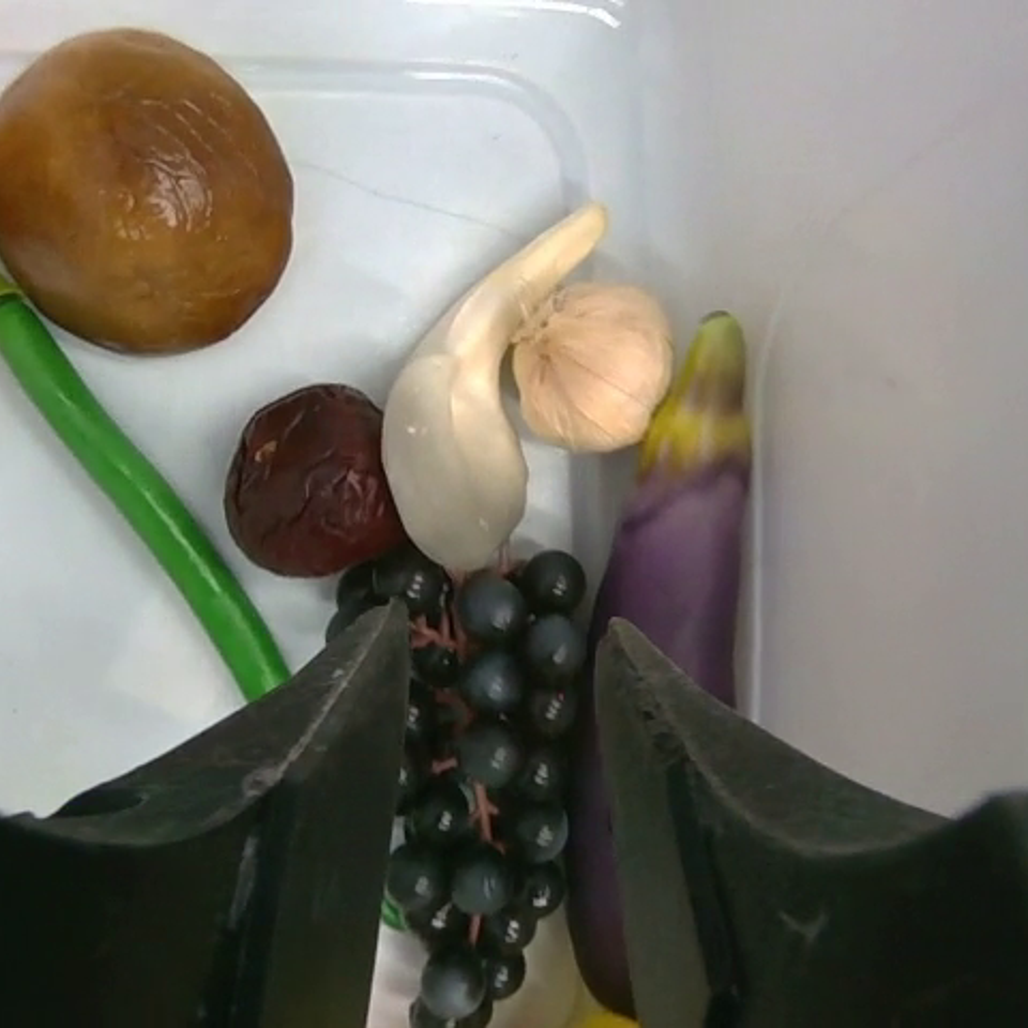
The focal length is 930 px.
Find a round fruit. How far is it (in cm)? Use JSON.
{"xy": [131, 165], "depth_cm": 21.2}
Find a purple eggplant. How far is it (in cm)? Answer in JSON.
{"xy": [669, 590], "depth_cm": 24.3}
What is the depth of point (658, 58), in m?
0.258
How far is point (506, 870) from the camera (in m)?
0.252
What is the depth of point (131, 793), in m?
0.079
